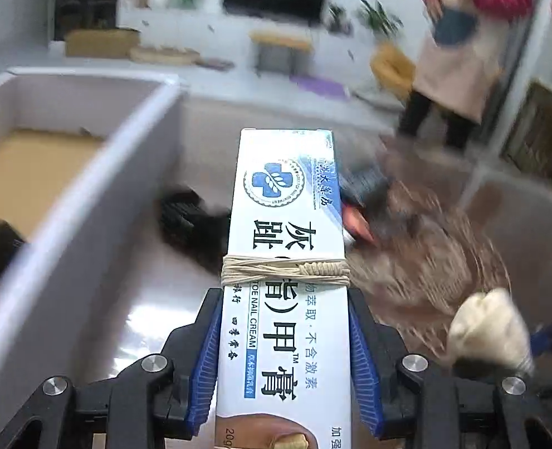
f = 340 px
Prompt: camera to the surface at 332,72 distance pls
[inches] A rough figure will do. Format: JSON
Response: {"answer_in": 109}

Prompt: What's the z-distance of the surface at 9,169 from the camera (inches)? A rough figure will do. Format: JSON
Response: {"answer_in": 14}

Prompt: how far between the surface at 12,313 and the surface at 191,289
[inches] A rough figure will do. Format: JSON
Response: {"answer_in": 7}

Prompt: Quick one: the surface at 527,154 nearer the lens than the surface at 191,289? Format: JSON
Response: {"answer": false}

